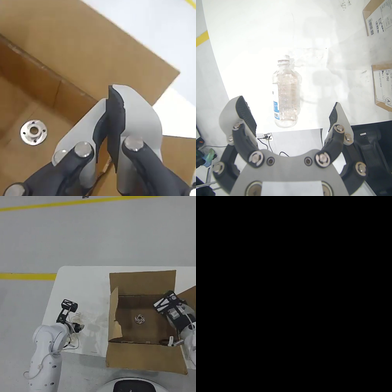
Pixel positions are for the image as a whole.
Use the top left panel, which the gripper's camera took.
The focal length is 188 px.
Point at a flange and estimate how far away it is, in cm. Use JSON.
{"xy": [34, 132], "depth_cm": 41.9}
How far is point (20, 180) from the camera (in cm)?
38.2
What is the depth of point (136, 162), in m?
0.082
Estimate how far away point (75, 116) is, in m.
0.414
